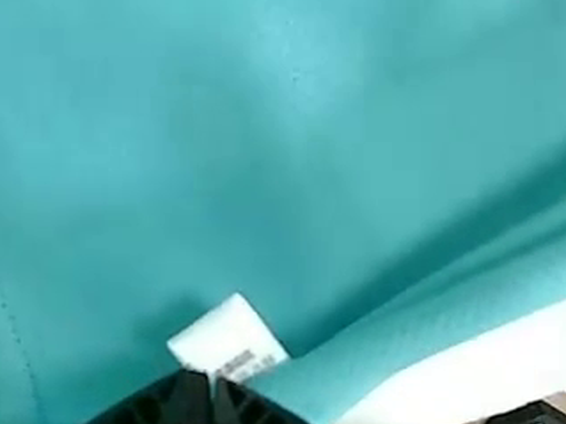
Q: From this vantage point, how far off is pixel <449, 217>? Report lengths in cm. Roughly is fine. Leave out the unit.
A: 16
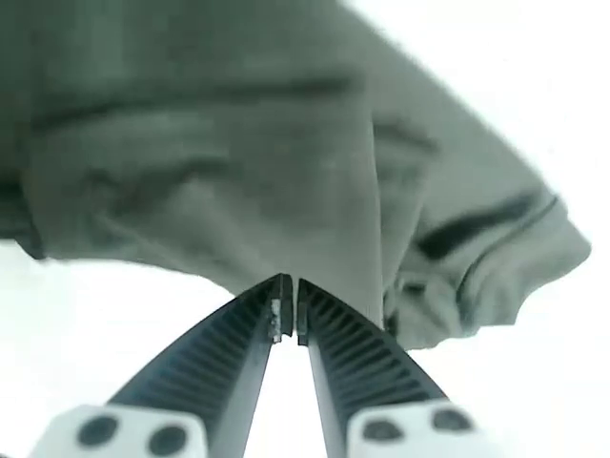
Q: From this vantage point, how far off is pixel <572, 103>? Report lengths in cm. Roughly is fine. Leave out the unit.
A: 14
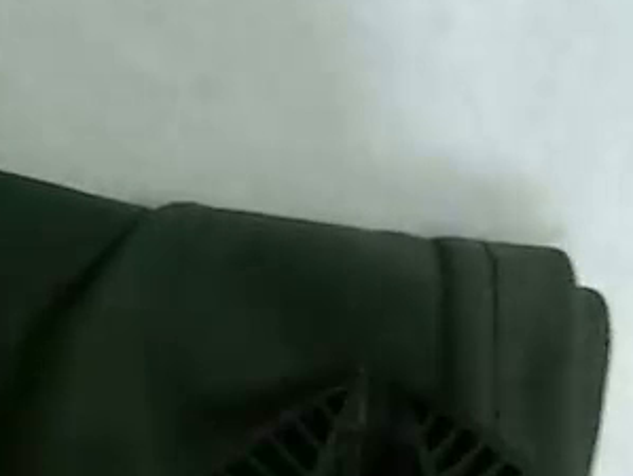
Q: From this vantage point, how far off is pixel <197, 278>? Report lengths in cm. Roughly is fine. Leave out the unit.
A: 14
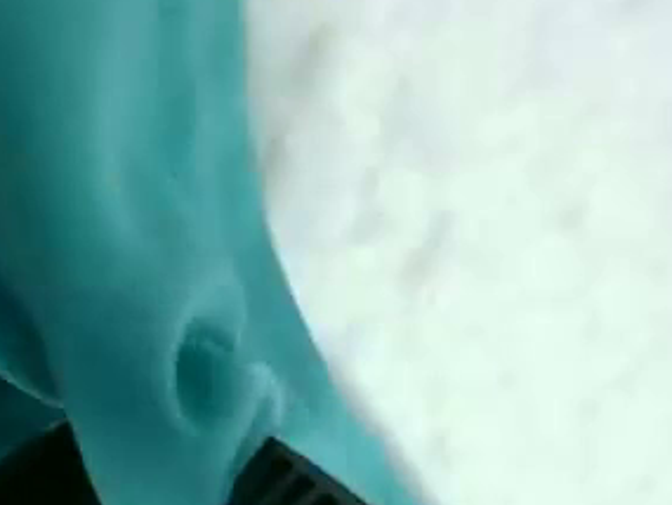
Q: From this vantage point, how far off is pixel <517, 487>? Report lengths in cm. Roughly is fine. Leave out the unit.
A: 22
